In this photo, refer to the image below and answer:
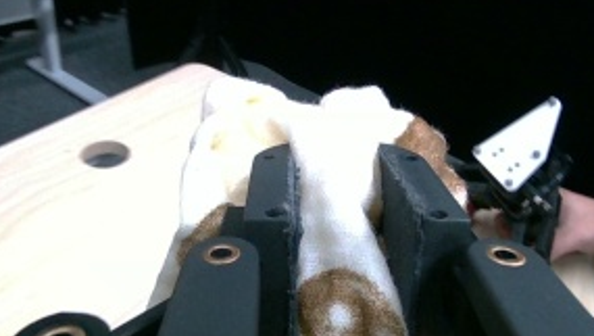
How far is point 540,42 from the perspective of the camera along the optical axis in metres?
0.72

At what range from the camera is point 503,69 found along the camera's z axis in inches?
31.00

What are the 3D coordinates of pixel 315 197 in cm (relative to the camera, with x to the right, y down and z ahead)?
(0.4, 0.6, 9.4)

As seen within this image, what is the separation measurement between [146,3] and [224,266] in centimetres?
165.6

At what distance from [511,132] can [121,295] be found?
0.35 m

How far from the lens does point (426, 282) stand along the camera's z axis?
0.08m

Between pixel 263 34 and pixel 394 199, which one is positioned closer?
pixel 394 199

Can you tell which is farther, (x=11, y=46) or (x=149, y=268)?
(x=11, y=46)

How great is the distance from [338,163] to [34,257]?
0.36m

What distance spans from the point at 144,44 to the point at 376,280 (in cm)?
171.3

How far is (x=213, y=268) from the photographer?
0.225ft

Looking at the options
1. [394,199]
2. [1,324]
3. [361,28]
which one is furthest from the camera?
[361,28]

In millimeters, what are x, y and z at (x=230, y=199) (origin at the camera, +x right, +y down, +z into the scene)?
(-17, 8, 115)

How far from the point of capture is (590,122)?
0.69m

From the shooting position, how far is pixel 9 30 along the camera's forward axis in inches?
74.46

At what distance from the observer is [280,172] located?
93mm

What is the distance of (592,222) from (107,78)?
6.028ft

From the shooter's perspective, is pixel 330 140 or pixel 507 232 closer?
pixel 330 140

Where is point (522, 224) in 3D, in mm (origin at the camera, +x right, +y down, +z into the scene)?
(205, 51, 412)

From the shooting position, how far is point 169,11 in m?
1.59

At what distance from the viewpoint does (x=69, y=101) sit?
1.71m

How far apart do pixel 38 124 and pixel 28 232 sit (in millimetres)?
1383

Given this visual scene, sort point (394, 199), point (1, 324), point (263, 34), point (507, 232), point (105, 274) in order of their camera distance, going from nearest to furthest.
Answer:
point (394, 199), point (1, 324), point (105, 274), point (507, 232), point (263, 34)
